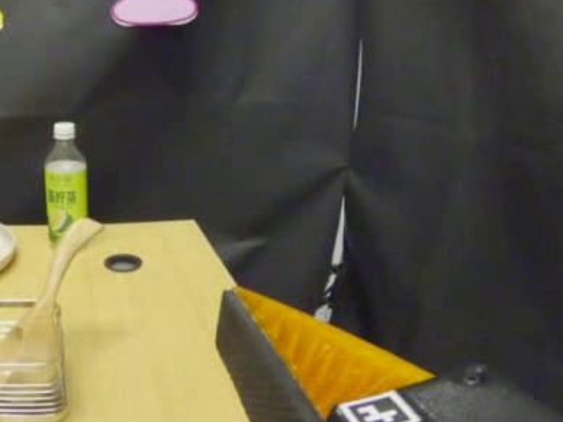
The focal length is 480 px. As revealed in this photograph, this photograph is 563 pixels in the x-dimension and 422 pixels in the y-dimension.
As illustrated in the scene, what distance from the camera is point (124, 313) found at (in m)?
0.529

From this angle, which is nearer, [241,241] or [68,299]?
[68,299]

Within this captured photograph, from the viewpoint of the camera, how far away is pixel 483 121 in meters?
0.748

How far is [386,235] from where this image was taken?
39.45 inches

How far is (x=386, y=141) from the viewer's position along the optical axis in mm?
960

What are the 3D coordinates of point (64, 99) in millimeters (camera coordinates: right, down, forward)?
(-391, -229, 763)

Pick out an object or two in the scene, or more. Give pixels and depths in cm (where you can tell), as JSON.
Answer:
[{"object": "wooden spoon", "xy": [61, 271], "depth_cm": 37.2}, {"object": "clear chopstick holder", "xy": [25, 358]}]

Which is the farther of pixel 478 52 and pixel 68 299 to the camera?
pixel 478 52

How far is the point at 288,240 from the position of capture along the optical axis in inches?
44.94

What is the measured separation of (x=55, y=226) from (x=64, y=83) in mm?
325

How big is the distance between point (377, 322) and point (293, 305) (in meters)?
0.273

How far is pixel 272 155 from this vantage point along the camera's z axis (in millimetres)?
1011

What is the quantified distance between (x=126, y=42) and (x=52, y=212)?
390mm

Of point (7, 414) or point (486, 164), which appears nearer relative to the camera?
point (7, 414)

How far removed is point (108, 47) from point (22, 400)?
2.279ft

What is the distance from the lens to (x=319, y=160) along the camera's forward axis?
1.047 meters

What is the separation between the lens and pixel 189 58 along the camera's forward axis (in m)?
0.851

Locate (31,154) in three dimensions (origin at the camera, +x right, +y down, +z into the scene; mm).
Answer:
(-467, -113, 783)
